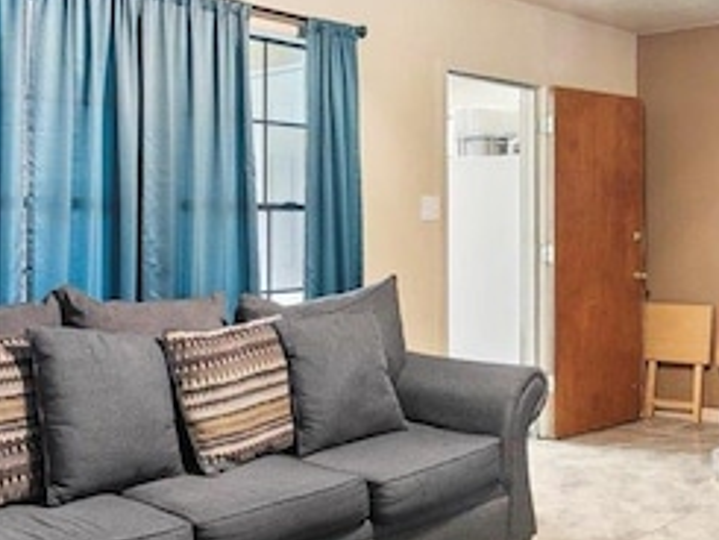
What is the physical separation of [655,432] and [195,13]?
3.56 m

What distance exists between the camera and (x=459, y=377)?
12.6ft

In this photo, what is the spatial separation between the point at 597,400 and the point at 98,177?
3.34 m

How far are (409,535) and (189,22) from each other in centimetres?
219

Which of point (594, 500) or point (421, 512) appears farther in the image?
point (594, 500)

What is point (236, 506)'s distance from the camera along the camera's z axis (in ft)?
9.55

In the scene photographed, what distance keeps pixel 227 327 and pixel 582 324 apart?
287 cm

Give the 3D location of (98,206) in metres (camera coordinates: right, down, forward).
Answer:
(-0.94, -0.24, 3.84)

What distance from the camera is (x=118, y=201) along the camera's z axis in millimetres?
3869

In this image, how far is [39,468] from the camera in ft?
9.79

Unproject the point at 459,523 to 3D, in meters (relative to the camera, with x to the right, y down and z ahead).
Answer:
(0.36, 0.89, 3.50)

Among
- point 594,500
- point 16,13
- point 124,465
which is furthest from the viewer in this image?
point 594,500

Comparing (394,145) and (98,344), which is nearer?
(98,344)

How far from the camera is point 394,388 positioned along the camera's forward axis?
3943mm

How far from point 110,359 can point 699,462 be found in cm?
323

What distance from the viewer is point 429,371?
395 cm

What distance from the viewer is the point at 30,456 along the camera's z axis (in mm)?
2960

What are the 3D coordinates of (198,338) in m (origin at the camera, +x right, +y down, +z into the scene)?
(-0.50, 0.22, 3.36)

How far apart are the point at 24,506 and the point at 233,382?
72 cm

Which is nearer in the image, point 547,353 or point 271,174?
point 271,174

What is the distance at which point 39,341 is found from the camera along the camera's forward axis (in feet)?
9.92

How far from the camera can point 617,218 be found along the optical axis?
6002 mm

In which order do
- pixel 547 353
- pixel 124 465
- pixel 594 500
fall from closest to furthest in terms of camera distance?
pixel 124 465 < pixel 594 500 < pixel 547 353
